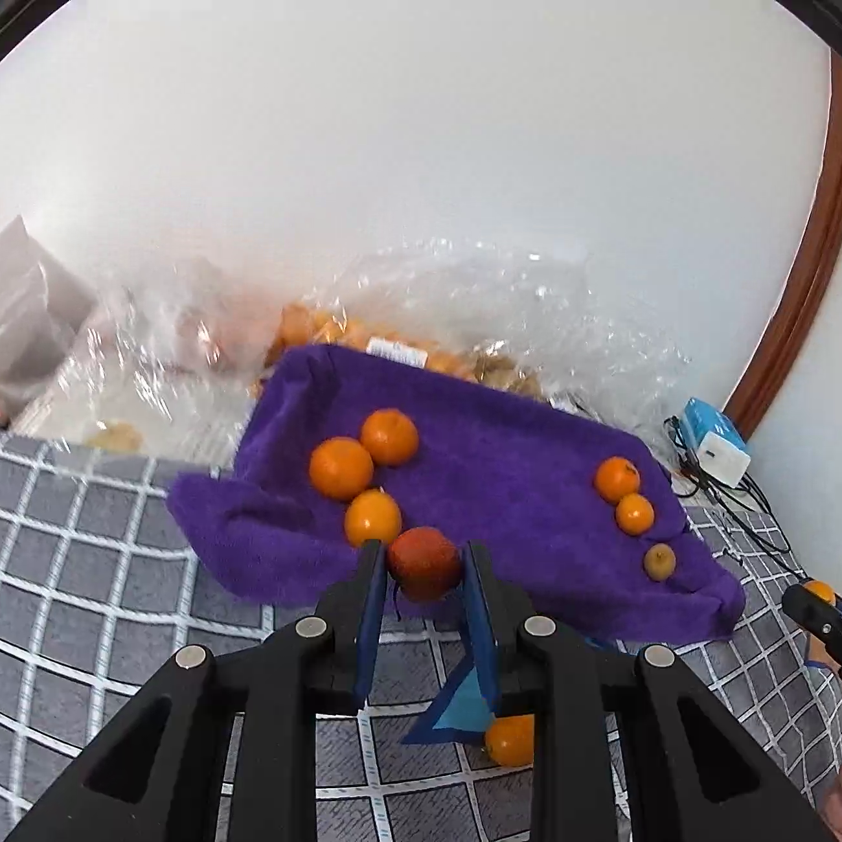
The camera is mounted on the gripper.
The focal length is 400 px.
1. Suppose the robot is aiming for the small brownish fruit at 660,561 but is positioned above the small reddish-orange fruit at 423,567 by mistake. To fix this, should it move left or right?
right
2. Would it be accurate to say the small brownish fruit at 660,561 is farther from the camera than the small reddish-orange fruit at 423,567?
yes
3. If we cropped this photo down to only its left half, would the small brownish fruit at 660,561 still be in it?
no
4. Would the small brownish fruit at 660,561 need a longer hook than the small reddish-orange fruit at 423,567 to pull it in to the camera?
yes
